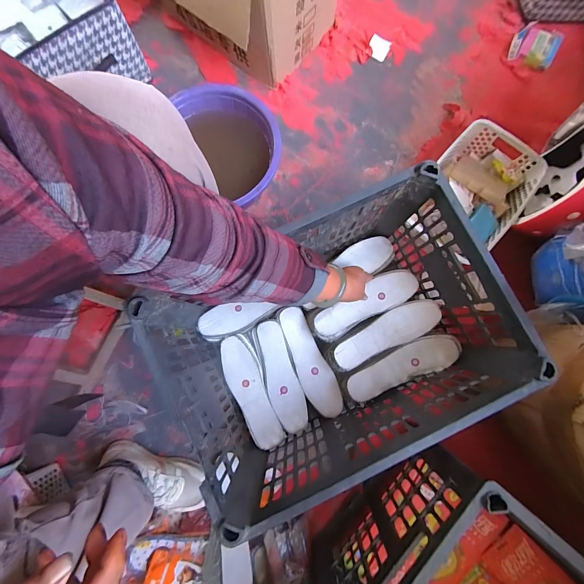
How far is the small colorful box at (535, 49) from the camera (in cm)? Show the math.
Endpoints: (512, 39), (555, 56)
True span ≈ 11.9 cm
Apparent span = √((555 − 512)² + (56 − 39)²) = 46 px
Focal length ≈ 290 px
Distance = focal length × true span / apparent span = 290 × 11.9 / 46 = 75.0 cm
